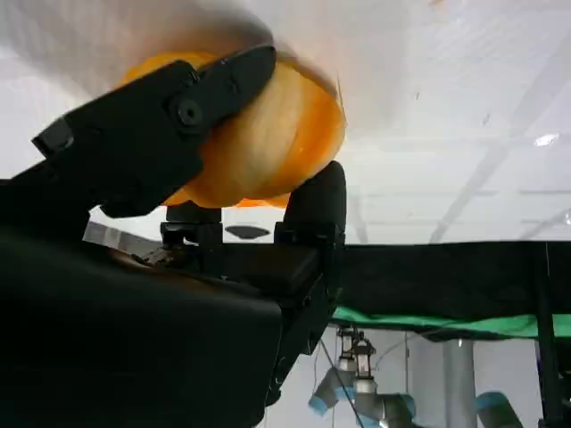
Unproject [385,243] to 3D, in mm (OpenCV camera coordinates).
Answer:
(124, 33, 433)

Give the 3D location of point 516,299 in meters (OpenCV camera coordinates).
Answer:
(0.407, 0.145, 0.612)

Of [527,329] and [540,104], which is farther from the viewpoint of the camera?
[527,329]

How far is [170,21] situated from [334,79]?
6.6cm

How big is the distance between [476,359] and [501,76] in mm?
1556

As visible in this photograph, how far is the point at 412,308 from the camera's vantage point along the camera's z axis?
26.49 inches

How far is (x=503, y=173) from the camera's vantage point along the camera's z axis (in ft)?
0.714

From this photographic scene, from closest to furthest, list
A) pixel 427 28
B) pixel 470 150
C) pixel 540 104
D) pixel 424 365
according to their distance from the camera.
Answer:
pixel 427 28, pixel 540 104, pixel 470 150, pixel 424 365

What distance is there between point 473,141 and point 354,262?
513 millimetres

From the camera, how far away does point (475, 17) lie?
0.110 meters

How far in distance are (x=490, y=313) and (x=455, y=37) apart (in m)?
0.640

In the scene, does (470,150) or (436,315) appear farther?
(436,315)

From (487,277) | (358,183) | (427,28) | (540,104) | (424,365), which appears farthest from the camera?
(424,365)

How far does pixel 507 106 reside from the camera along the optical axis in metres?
0.153

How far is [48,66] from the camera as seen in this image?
154 millimetres

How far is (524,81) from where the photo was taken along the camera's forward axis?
0.137 metres

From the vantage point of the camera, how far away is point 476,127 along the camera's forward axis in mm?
170

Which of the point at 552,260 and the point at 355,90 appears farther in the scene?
the point at 552,260

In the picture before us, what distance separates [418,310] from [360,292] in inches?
4.51

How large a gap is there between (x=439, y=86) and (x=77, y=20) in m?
0.141

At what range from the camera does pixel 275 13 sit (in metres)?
0.116

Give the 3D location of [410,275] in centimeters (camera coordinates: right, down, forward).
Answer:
(23.4, 10.8, 65.5)

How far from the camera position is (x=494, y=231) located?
1.148 ft
